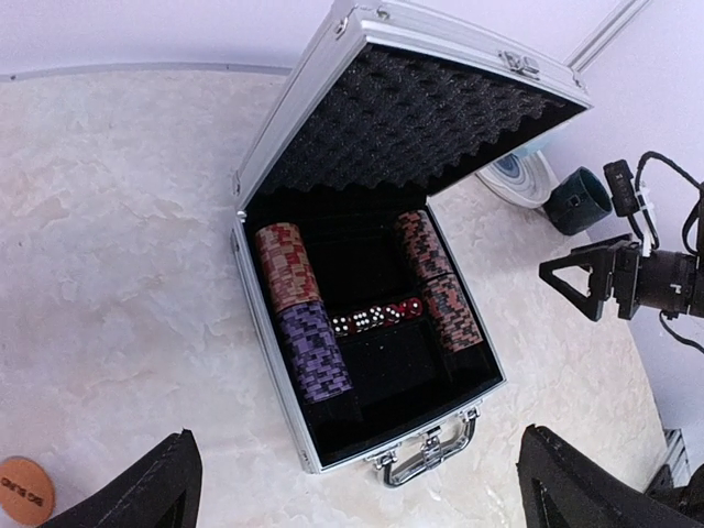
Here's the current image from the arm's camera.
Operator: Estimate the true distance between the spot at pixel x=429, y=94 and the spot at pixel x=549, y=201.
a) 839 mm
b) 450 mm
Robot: b
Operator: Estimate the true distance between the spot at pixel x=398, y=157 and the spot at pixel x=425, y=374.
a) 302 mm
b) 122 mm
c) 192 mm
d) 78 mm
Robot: c
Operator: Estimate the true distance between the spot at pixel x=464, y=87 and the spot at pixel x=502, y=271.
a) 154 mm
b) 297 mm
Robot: b
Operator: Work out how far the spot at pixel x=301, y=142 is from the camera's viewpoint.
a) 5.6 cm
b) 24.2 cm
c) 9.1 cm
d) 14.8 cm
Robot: b
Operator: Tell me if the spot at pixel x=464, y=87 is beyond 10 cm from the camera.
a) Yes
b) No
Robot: a
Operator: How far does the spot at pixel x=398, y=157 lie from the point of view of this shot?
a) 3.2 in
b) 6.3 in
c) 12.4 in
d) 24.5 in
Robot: c
